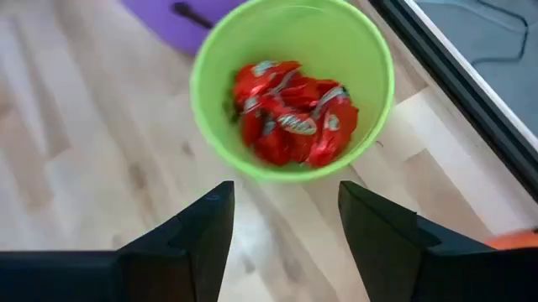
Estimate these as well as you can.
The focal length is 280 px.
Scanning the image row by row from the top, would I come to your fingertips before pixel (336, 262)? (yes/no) Yes.
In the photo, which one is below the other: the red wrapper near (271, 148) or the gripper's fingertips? In the photo, the gripper's fingertips are below the red wrapper near (271, 148).
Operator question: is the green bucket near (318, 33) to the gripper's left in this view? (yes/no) No
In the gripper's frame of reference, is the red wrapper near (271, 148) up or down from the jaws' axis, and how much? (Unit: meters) Go 0.037 m down.
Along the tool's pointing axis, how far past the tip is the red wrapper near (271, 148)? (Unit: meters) The red wrapper near (271, 148): 0.157 m.
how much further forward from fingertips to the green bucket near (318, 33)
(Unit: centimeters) Looks like 16.7 cm.
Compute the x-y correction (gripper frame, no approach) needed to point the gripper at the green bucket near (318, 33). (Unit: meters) Shift 0.034 m right and 0.068 m up.
